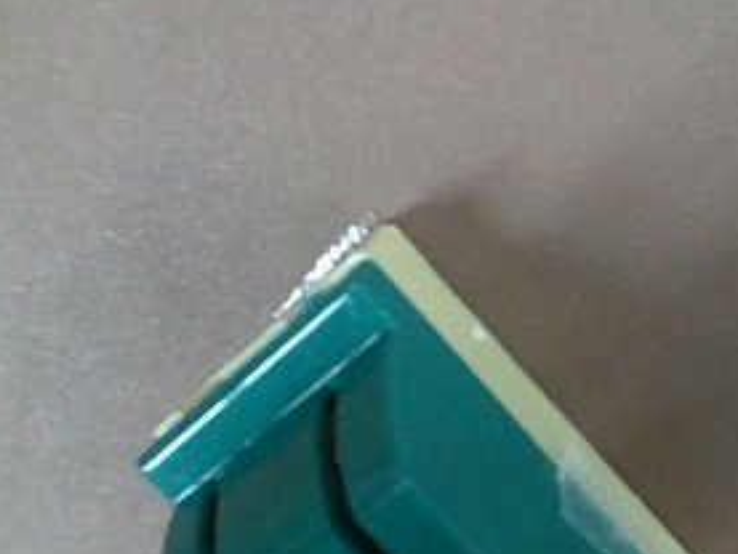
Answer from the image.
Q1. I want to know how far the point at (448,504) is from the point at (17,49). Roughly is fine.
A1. 9 cm.

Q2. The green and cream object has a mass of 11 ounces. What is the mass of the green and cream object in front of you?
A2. Its mass is 11 ounces.

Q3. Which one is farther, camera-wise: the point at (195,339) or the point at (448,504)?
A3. The point at (195,339).

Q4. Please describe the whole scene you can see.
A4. A green object with a cream border comes in from the bottom of the view, with one corner pointing upward. Behind it is a plain brownish-grey surface with a soft shadow to the right. The picture is somewhat blurry, and it isn't clear exactly what the object is.

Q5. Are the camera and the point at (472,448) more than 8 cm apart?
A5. Yes.

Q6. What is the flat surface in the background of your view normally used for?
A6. It is normally used to support things placed on it.

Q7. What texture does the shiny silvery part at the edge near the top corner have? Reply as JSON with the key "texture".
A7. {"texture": "ridged"}

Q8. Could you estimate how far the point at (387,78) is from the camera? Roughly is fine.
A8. 14 cm.

